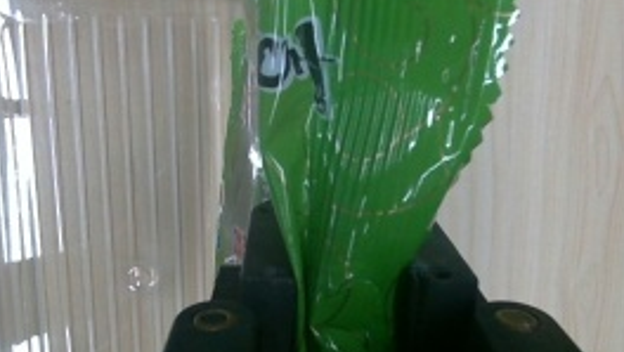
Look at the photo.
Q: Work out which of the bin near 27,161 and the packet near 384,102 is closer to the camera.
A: the packet
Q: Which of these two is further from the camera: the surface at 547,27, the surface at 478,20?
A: the surface at 547,27
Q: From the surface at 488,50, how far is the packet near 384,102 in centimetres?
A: 1.6 centimeters
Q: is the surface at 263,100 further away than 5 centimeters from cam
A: yes
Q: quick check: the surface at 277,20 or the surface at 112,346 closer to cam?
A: the surface at 277,20
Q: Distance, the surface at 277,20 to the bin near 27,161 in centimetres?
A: 19.3 centimeters
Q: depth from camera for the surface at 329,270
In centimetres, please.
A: 7.7 centimeters
